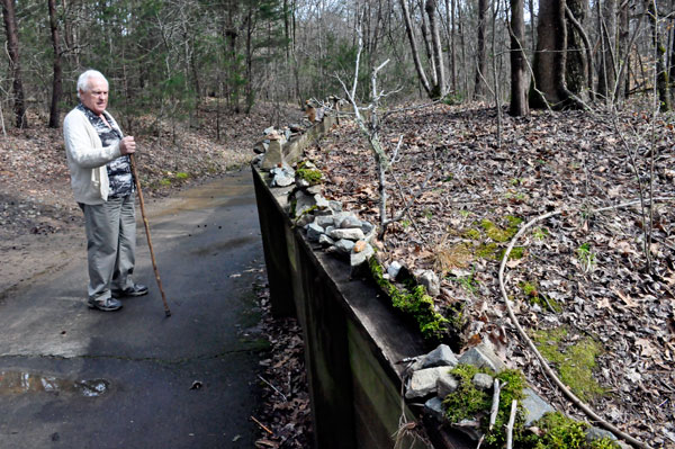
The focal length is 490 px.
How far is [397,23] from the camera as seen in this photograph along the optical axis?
29.2 meters

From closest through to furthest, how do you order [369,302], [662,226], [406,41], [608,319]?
[369,302] < [608,319] < [662,226] < [406,41]

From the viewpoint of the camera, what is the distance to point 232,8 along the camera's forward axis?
2452cm

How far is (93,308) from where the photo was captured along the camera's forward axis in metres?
5.18

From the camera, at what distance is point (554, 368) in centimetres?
264

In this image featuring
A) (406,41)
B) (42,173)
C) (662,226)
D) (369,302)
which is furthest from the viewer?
(406,41)

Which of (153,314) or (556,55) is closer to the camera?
(153,314)

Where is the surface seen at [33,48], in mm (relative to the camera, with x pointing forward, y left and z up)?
(15414, 9602, 5538)

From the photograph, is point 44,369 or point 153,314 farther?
point 153,314

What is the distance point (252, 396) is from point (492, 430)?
9.58 ft

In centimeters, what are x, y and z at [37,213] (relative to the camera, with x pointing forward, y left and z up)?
(923, 566, 21)

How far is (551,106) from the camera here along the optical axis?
8.53 meters

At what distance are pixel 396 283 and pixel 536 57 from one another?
8039mm

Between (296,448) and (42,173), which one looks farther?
(42,173)

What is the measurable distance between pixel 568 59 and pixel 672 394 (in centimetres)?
780

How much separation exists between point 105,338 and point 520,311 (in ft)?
12.2

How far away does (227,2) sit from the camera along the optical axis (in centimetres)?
2409

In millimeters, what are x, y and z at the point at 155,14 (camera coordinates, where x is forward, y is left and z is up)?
(17531, 6520, 7550)

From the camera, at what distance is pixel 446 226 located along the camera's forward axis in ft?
13.5

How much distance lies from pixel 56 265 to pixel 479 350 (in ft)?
21.6

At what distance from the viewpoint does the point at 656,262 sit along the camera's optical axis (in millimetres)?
3514

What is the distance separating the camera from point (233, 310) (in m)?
5.38

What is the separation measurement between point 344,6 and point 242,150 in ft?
58.7
